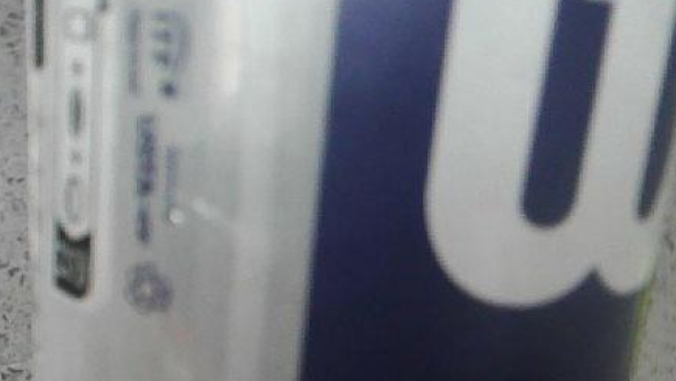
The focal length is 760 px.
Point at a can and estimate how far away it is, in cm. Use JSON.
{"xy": [355, 123], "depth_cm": 6.4}
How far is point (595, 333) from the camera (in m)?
0.08
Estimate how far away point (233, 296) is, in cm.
7.0
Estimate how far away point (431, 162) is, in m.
0.07
